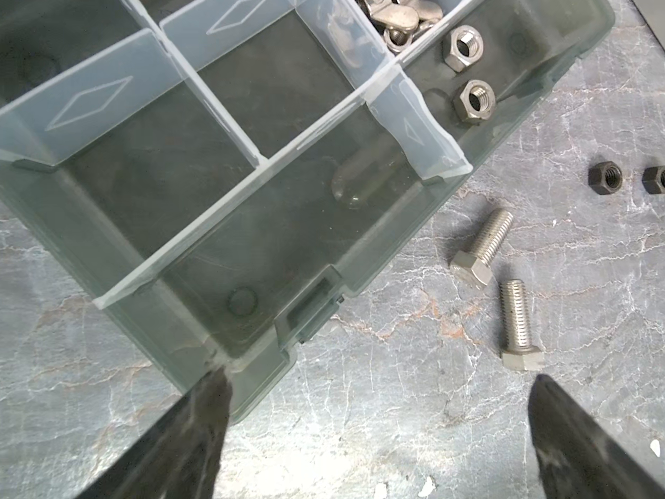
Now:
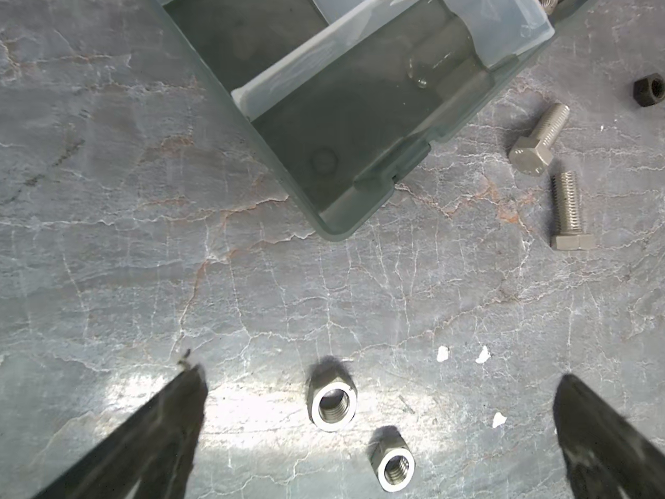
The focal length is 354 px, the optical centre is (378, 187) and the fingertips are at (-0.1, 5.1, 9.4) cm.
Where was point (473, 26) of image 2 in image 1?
[401, 141]
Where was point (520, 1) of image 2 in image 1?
[436, 136]
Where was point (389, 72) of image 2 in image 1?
[314, 196]
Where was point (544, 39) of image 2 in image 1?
[465, 170]
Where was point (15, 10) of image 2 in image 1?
out of view
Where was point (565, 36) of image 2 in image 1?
[510, 133]
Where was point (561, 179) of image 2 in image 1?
[507, 288]
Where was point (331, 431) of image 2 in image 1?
out of view
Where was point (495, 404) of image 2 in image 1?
out of view
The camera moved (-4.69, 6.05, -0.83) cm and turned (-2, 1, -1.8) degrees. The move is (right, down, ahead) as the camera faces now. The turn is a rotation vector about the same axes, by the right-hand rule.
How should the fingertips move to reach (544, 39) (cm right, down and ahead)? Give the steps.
Same point in image 1: (465, 170)
Lens distortion: small
Without the rotation = (465, 170) rotated by (2, -1, 1.8) degrees = (459, 160)
Shift in y = 160 - 39 = 121 px
Pixels from centre = 160 - 187 = -27 px
Depth = (focal length · move down - pixels from centre · move ahead) / shift = (354 · 6.05 - (-27) · (-0.83)) / 121 = (2141.7 - 22.41) / 121 = 2119.29 / 121 = 17.5 cm
Right of the camera ≈ 8.2 cm
Down from the camera ≈ -6.8 cm
Offset = (right, down, depth) - fingertips = (8.2, -6.8, 17.5) - (-0.1, 5.1, 9.4) = (8.3, -11.9, 8.1) cm
Would closing now pinch that exact spot? no
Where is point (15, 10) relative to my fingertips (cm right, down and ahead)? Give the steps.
Same point in image 1: out of view, so can't triangulate
Estimated depth ≈ 15.5 cm
Right of the camera ≈ -16.0 cm
Down from the camera ≈ -7.2 cm
Offset = (right, down, depth) - fingertips = (-16.0, -7.2, 15.5) - (-0.1, 5.1, 9.4) = (-15.9, -12.3, 6.1) cm
Would closing now pinch that exact spot? no
